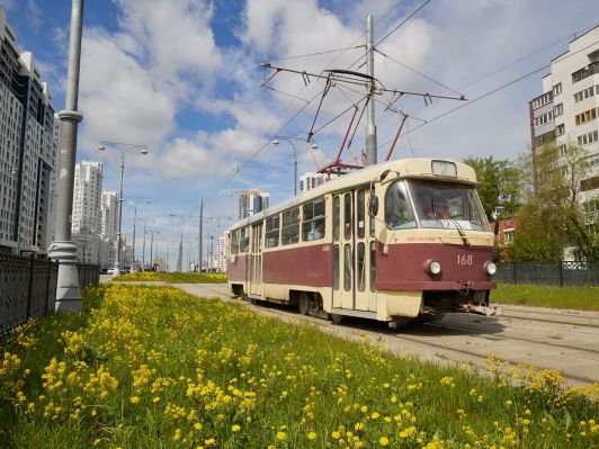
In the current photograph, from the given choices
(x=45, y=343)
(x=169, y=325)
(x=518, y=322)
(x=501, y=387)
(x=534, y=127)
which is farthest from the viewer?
(x=534, y=127)

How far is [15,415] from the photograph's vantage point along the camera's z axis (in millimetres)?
3417

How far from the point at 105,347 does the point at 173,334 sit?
1371 mm

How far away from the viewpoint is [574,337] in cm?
869

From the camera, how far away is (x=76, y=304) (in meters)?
10.2

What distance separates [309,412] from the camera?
3.31 m

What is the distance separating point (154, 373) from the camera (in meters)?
4.57

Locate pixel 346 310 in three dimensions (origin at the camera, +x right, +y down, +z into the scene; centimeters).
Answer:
(95, 174, 1004)

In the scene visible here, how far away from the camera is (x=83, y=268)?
59.0ft

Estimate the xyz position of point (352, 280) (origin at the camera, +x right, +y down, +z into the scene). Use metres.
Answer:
(1.07, 1.13, 9.89)

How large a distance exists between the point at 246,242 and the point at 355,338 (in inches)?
410

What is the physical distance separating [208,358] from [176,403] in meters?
1.52

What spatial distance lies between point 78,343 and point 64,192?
17.9 feet

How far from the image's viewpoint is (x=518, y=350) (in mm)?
7259

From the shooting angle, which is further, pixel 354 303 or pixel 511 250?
pixel 511 250

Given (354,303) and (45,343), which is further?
(354,303)

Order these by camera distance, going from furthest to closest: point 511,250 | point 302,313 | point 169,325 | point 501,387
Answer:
point 511,250, point 302,313, point 169,325, point 501,387

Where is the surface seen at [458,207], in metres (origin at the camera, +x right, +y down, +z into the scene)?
(2.99, -0.32, 9.20)

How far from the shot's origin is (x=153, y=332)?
298 inches

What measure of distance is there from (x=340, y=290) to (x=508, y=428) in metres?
7.49

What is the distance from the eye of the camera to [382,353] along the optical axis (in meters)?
5.79

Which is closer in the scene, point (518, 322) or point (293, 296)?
point (518, 322)

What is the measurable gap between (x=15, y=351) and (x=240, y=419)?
147 inches
